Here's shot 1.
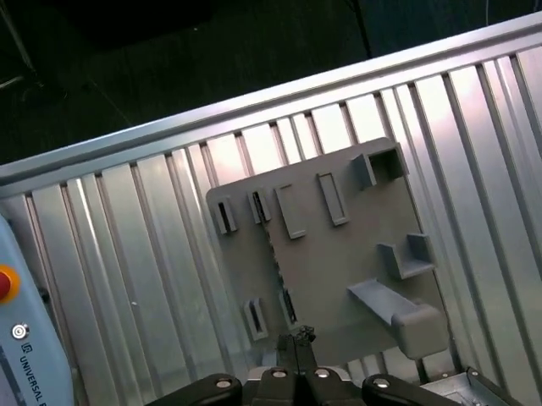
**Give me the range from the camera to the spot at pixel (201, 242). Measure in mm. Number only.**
359

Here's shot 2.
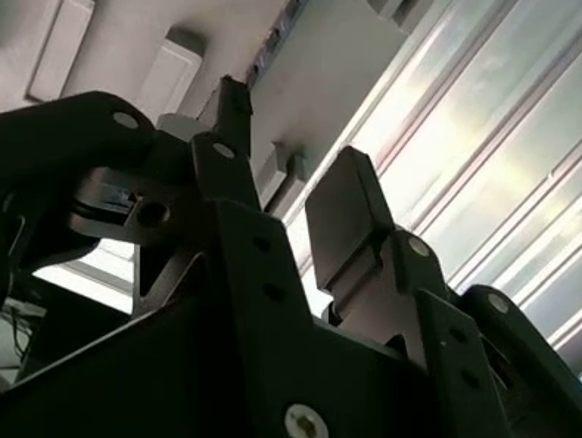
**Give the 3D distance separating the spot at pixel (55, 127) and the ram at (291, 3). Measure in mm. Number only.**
152

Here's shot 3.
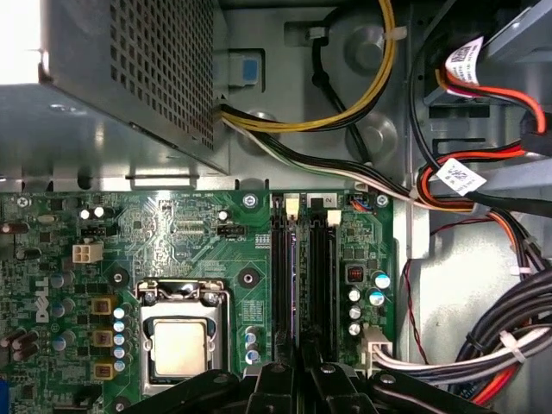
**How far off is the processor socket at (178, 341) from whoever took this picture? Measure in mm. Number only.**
187

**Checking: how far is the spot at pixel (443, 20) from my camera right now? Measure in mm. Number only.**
164

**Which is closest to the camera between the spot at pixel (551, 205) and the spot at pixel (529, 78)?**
spot at pixel (551, 205)

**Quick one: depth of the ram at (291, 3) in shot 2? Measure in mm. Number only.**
227

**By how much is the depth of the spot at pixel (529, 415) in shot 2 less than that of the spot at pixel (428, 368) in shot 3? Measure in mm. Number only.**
35

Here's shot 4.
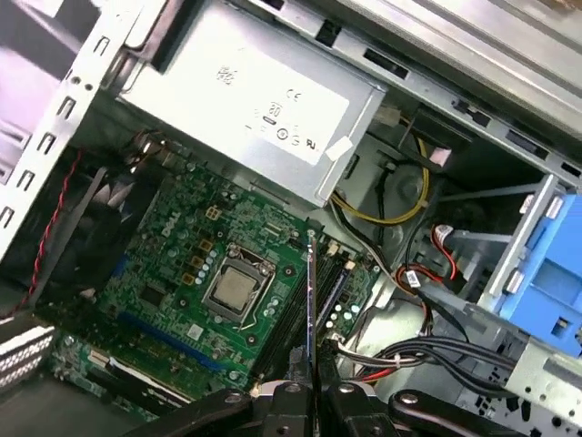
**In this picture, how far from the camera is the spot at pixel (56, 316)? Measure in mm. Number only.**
286

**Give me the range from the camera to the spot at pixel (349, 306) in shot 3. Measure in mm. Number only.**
180

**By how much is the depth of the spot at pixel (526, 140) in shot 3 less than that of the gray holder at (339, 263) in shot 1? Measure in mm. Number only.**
239

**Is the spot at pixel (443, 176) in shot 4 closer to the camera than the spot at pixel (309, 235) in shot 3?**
no

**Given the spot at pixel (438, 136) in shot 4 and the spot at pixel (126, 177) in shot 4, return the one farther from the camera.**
spot at pixel (126, 177) in shot 4

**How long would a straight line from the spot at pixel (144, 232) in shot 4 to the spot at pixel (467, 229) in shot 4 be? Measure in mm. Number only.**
285

